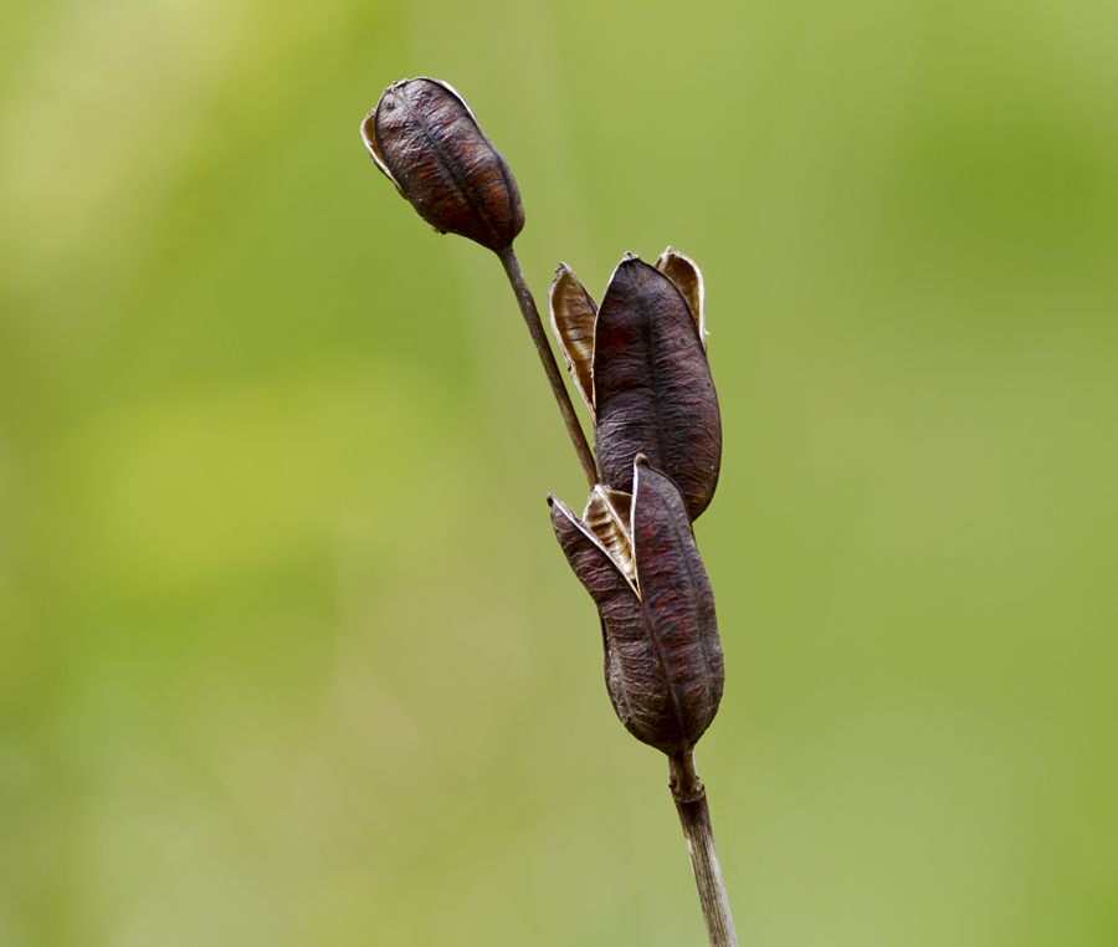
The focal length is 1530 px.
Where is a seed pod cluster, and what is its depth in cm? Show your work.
Location: (625, 416)
Edge pixels: (446, 83), (719, 700)
Apparent size = sqrt((719 - 446)^2 + (700 - 83)^2) = 675 px
Real size ≈ 10.5 cm
Depth = focal length * real size / apparent size = 1530 * 10.5 / 675 = 23.8 cm
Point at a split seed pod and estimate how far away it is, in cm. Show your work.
Location: (650, 607)
Edge pixels: (635, 460), (685, 751)
Apparent size = sqrt((685 - 635)^2 + (751 - 460)^2) = 295 px
Real size ≈ 4.5 cm
Depth = focal length * real size / apparent size = 1530 * 4.5 / 295 = 23.3 cm
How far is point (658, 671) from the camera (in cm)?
23.2
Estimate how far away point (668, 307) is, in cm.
23.9
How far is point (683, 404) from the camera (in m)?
0.241
